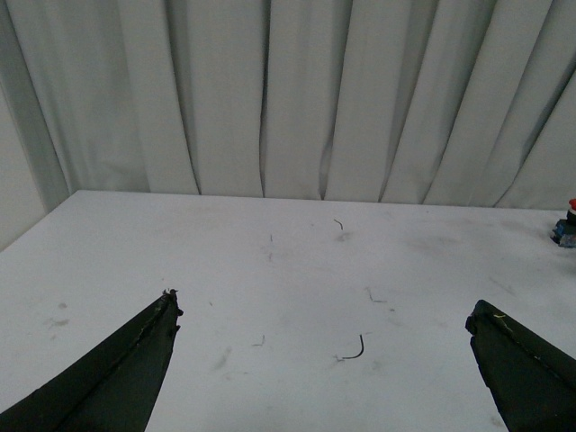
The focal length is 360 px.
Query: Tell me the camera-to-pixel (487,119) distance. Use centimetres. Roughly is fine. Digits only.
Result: 58
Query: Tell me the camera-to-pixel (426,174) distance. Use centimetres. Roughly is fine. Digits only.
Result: 66
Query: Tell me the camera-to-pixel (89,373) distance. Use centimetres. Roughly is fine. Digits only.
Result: 7
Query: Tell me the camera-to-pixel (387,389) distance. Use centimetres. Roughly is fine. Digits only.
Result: 36
